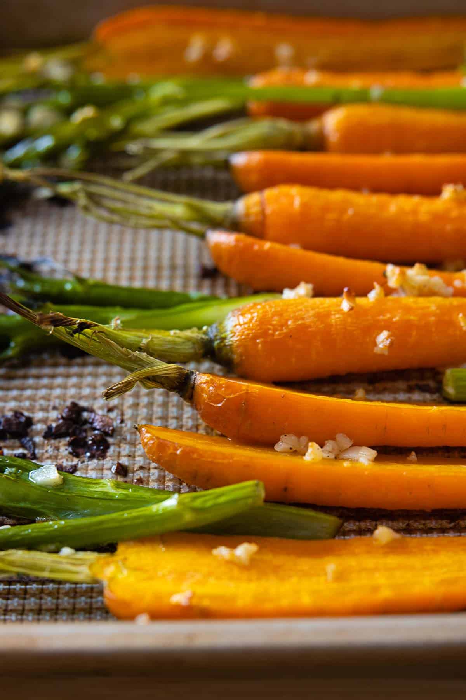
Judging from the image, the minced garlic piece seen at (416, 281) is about 0.7 inches long.
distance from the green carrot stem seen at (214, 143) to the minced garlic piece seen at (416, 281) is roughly 3.0 inches
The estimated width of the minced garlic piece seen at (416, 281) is 0.3 inches.
